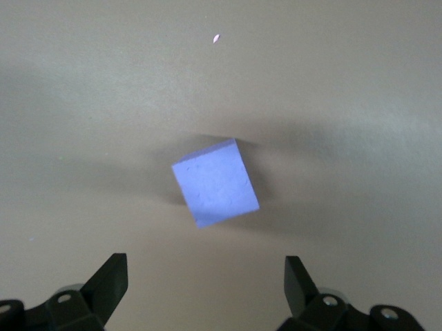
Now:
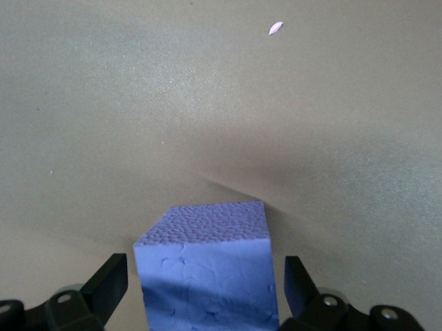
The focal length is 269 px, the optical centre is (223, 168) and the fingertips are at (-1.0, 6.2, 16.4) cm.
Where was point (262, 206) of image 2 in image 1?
[236, 148]
